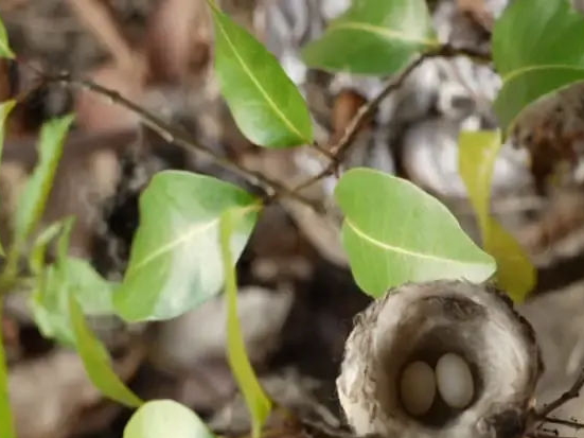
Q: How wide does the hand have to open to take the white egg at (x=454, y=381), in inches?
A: 0.3
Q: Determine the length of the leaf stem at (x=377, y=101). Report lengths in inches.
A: 1.9
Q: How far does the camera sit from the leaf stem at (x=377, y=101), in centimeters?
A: 34.2
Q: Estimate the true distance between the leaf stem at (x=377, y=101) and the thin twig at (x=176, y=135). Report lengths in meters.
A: 0.053
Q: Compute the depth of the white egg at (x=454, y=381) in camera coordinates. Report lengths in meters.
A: 0.302
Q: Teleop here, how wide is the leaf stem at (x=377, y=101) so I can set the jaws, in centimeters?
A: 0.2
